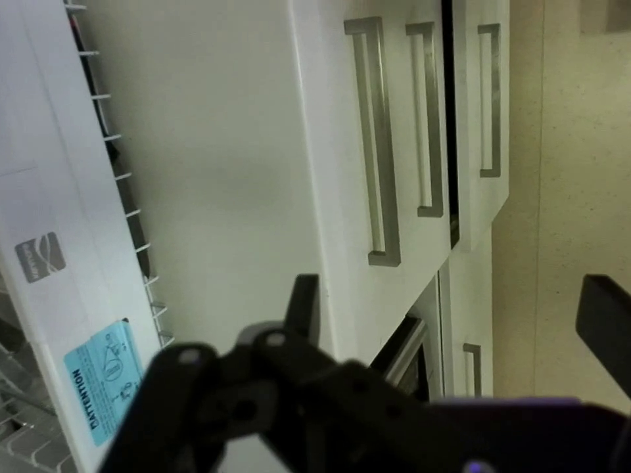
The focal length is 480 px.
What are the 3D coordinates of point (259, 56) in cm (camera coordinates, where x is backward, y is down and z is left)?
(-35.9, -13.2, 4.1)

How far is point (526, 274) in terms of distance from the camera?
1280mm

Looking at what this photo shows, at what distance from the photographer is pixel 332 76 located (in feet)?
1.276

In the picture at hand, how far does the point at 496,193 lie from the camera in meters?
0.972

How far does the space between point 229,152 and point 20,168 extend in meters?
0.148

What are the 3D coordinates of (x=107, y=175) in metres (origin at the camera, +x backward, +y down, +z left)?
(-0.429, -0.052, 0.176)

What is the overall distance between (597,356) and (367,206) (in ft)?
1.119

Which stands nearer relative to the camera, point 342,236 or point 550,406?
point 550,406

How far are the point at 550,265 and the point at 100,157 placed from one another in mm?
1150

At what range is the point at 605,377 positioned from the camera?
4.144 feet

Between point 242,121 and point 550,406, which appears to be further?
point 242,121

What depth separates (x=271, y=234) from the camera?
16.43 inches

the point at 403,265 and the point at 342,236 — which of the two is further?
the point at 403,265

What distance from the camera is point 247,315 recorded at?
1.547 ft

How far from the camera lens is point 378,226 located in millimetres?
490

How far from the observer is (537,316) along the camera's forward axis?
51.58 inches

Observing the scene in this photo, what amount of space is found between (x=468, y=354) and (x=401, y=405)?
3.313ft

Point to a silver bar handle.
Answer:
(386,144)
